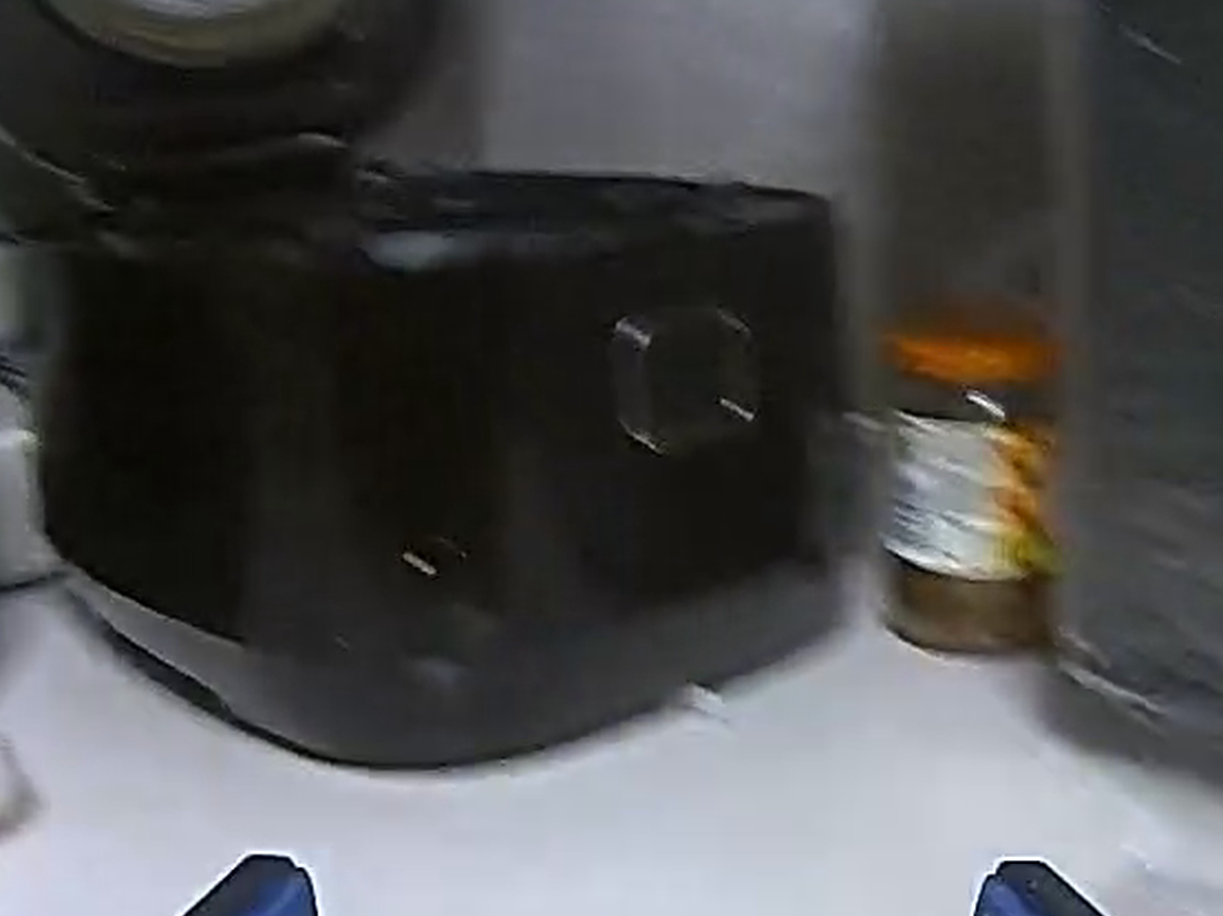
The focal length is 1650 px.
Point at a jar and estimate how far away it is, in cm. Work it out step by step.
Position in the image: (965, 389)
Endpoints: (966, 649), (970, 320)
Size in pixels = sqrt((970 - 966)**2 + (649 - 320)**2) = 329 px
True size ~ 12.0 cm
Distance from the camera = focal length * true size / size in pixels = 1650 * 12.0 / 329 = 60.2 cm
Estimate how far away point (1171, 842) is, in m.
0.456
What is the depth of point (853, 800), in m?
0.496
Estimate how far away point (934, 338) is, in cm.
59.8
